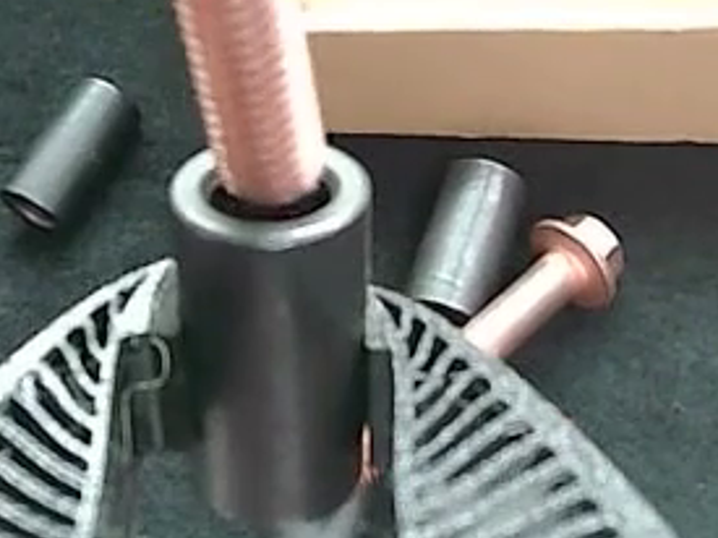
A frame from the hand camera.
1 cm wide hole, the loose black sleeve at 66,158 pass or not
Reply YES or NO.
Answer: NO
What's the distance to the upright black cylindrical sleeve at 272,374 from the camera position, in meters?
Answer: 0.12 m or so.
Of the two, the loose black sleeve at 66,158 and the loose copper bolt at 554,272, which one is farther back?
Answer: The farther one is the loose black sleeve.
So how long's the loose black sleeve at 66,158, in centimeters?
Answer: 4 cm end to end.
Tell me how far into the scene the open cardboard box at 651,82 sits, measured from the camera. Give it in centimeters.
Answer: The camera is 26 cm from the open cardboard box at 651,82.
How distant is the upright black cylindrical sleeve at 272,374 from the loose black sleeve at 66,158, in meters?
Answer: Straight line: 0.19 m.
